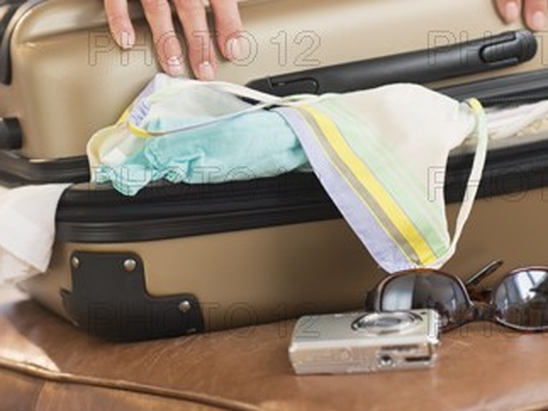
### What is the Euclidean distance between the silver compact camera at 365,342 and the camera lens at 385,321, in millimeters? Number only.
32

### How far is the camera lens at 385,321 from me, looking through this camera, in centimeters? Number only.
138.9

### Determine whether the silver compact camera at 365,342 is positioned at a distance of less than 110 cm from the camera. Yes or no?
No

